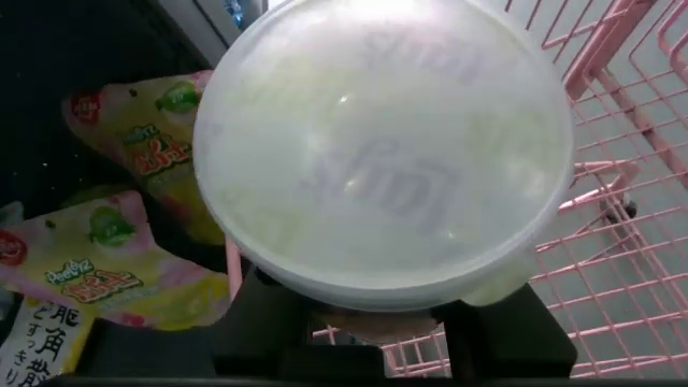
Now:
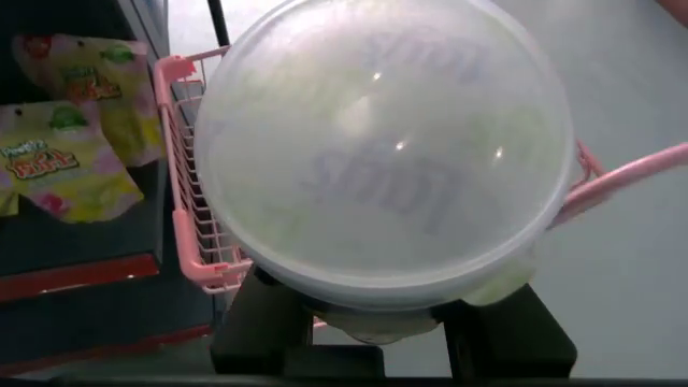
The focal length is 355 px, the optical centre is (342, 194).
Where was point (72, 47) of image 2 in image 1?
[124, 101]
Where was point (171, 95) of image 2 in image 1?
hidden
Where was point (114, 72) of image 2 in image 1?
[179, 127]
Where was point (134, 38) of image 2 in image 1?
[206, 64]
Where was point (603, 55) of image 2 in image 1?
out of view
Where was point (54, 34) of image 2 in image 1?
[103, 87]
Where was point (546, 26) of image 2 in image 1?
out of view
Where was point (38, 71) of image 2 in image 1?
[97, 141]
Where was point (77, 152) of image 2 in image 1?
[134, 269]
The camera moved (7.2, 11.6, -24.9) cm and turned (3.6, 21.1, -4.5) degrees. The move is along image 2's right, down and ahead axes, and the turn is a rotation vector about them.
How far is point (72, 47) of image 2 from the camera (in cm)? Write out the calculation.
Match in image 1: (124, 101)
Lens distortion: small
Without the rotation = (124, 101) rotated by (-3.6, -21.1, 4.5) degrees = (-102, 64)
Disparity in x = -102 - 72 = -174 px
Pixels from centre = -102 - 342 = -444 px
Depth = (focal length * move right - pixels from centre * move ahead) / disparity = (355 * 7.2 - (-444) * (-24.9)) / (-174) = (2556 - 11055.6) / (-174) = -8499.6 / (-174) = 48.8 cm
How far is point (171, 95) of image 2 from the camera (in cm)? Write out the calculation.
Match in image 1: hidden, so can't triangulate
Estimated depth ≈ 45.2 cm
